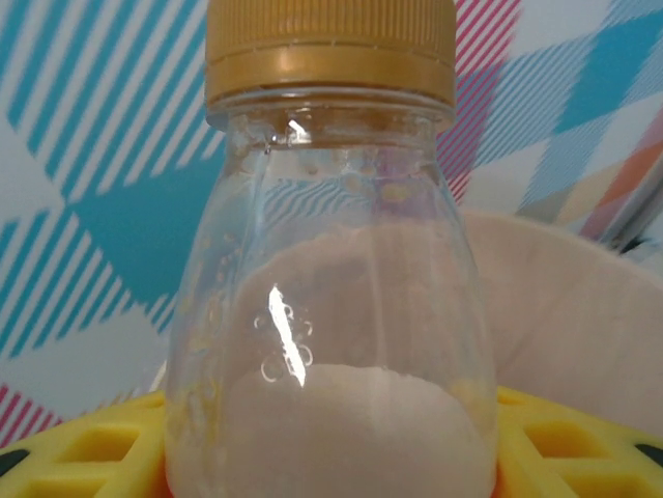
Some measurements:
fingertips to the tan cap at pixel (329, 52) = 73 millimetres
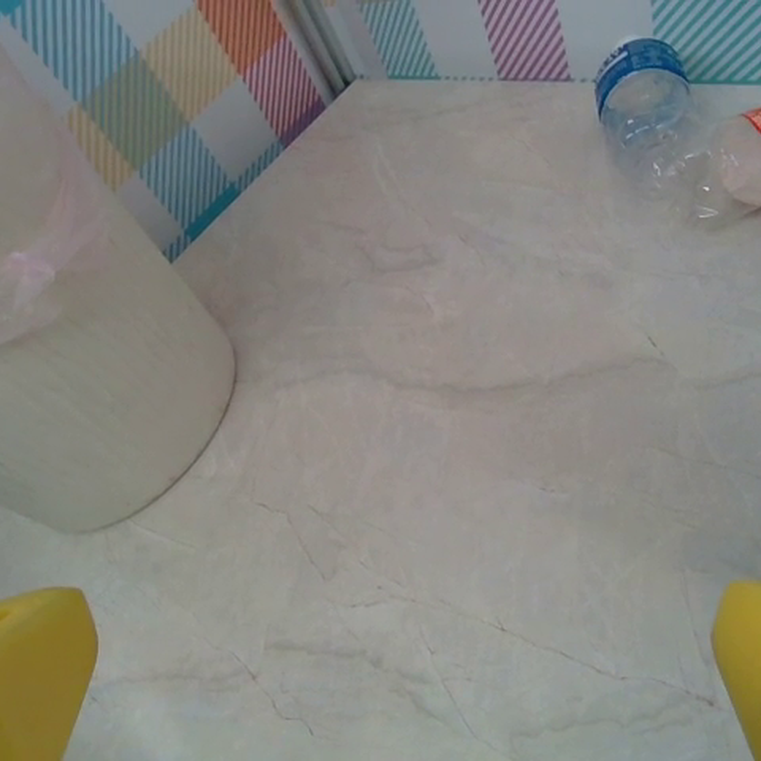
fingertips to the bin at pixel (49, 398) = 371 millimetres
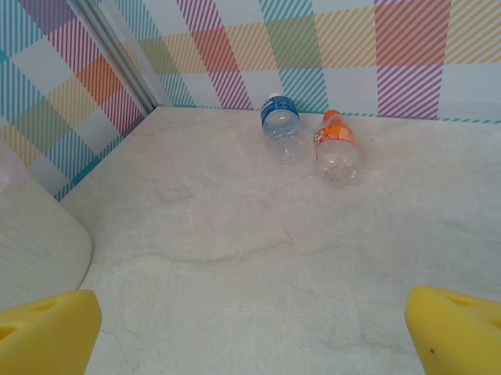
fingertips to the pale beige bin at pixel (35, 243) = 427 millimetres
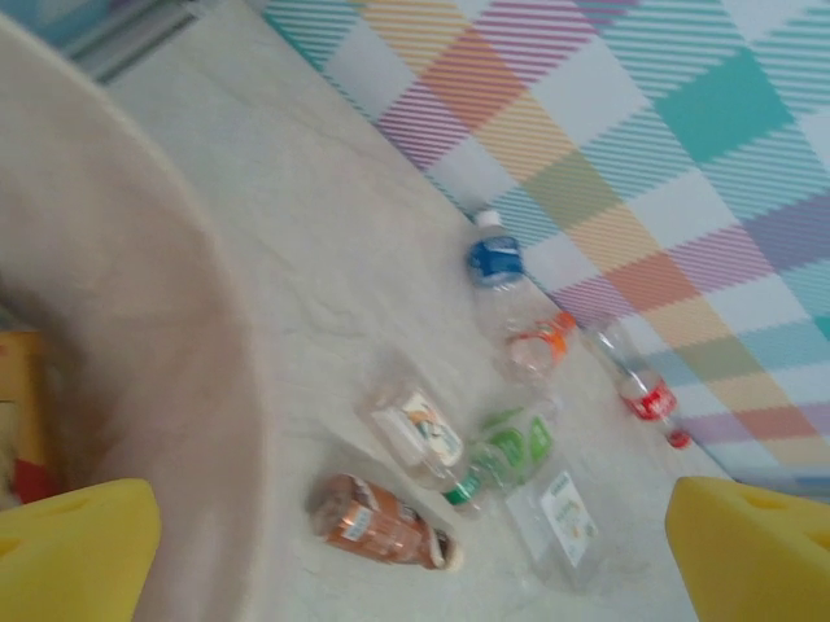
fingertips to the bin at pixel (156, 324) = 152 millimetres
